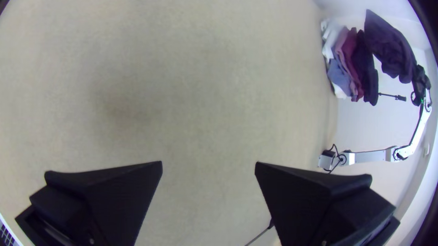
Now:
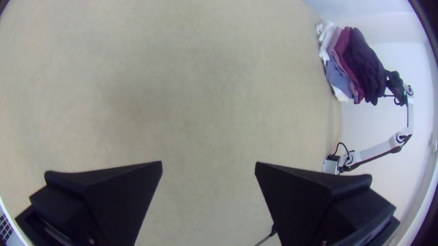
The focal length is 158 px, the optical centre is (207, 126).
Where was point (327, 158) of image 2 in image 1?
[322, 153]
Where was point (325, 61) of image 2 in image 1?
[328, 59]
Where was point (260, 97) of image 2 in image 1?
[268, 99]
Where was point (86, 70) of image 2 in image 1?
[78, 75]
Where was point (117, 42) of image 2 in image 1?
[114, 38]
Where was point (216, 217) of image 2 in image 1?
[220, 218]
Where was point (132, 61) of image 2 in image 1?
[134, 62]
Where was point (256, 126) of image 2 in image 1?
[262, 129]
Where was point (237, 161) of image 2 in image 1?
[242, 165]
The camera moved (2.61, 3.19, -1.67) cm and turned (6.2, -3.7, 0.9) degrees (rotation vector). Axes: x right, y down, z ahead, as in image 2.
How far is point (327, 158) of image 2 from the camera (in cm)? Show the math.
In image 1: (322, 153)
Lens distortion: too large to triangulate
Estimated depth ≈ 48.5 cm
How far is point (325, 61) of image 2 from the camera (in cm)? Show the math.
In image 1: (328, 59)
Lens distortion: too large to triangulate
Estimated depth ≈ 42.4 cm
